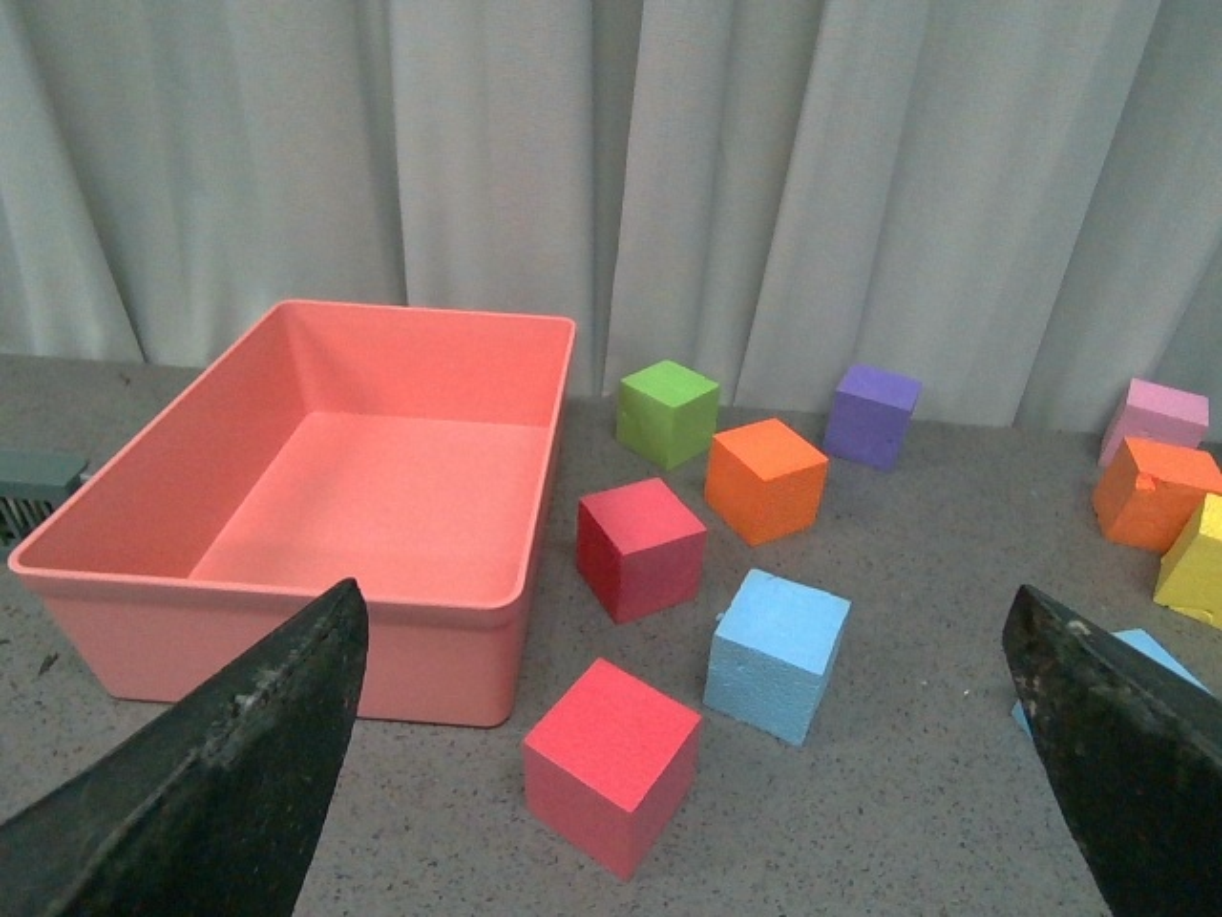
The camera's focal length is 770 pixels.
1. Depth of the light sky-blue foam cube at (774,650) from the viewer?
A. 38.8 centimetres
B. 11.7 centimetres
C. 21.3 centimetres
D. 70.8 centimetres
A
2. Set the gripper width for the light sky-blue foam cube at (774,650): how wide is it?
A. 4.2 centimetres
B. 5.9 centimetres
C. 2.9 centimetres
B
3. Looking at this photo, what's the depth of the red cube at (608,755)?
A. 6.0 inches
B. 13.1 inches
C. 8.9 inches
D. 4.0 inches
B
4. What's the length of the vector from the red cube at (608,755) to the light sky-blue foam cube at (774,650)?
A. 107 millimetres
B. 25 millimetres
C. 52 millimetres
A
